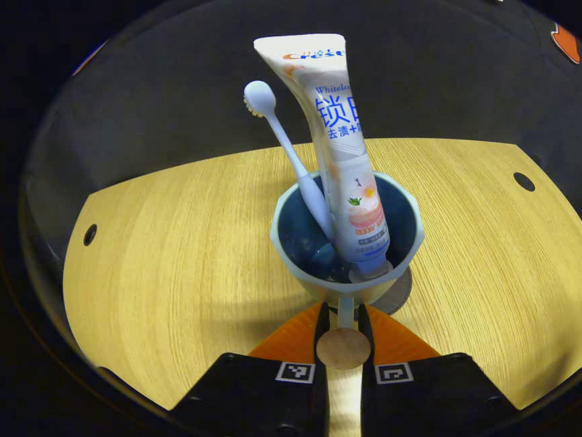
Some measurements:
**which is deeper the surface at (450, 342) or the toothpaste at pixel (338, 150)**
The surface at (450, 342).

**What is the distance between the camera and the surface at (503, 239), in cm?**
17.9 centimeters.

**Which is farther from the spot the photo was taken from, the surface at (411, 88) or the coaster at pixel (397, 292)?**
The surface at (411, 88).

**Is the surface at (338, 92) or the surface at (408, 187) the nearer one?**
The surface at (338, 92).

**Please tell me the depth of the surface at (248, 164) as seen from the camera. [cm]**
32.2 centimeters.

**Please report the distance between the lens and the surface at (172, 221). [cm]**
27.7 centimeters.

